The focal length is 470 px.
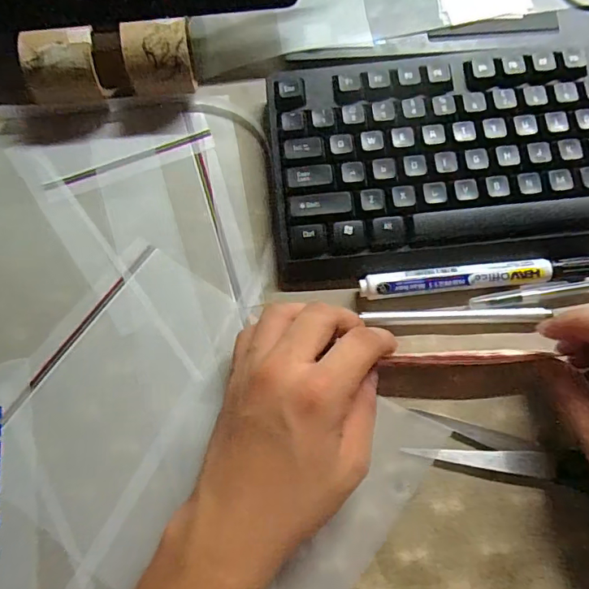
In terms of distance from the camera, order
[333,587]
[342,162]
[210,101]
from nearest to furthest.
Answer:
[333,587]
[342,162]
[210,101]

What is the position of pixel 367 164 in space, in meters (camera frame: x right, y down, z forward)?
(0.045, -0.080, 0.290)

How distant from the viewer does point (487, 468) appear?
0.27 m

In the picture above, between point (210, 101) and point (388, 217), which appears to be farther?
point (210, 101)

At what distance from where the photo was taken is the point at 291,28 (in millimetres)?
329

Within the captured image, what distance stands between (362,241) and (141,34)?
0.19m

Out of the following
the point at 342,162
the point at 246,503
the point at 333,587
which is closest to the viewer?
the point at 246,503

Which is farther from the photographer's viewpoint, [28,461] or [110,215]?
[110,215]

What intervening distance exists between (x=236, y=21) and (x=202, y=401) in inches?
10.98

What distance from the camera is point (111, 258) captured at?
0.30 metres

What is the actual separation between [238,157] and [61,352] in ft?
0.55

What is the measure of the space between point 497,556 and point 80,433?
0.24 meters

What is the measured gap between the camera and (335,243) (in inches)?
11.10

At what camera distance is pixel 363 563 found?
261 mm

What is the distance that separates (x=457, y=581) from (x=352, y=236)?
0.651 ft

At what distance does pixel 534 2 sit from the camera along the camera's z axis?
329mm

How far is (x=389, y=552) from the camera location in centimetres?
26.0

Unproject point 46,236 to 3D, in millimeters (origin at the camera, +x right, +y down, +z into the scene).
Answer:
(-157, -37, 302)

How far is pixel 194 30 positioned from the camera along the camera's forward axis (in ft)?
1.16

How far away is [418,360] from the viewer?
27.2cm

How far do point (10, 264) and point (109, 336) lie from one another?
0.251 feet

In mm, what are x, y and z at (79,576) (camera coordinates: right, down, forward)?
(-114, 150, 253)

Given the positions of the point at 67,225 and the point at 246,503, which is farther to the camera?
the point at 67,225
